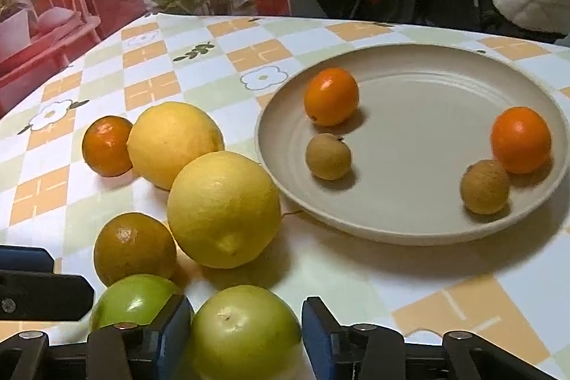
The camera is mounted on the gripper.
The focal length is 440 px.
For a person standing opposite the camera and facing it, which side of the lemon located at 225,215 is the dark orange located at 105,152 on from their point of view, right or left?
right
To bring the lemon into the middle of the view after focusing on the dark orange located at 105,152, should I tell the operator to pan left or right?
right
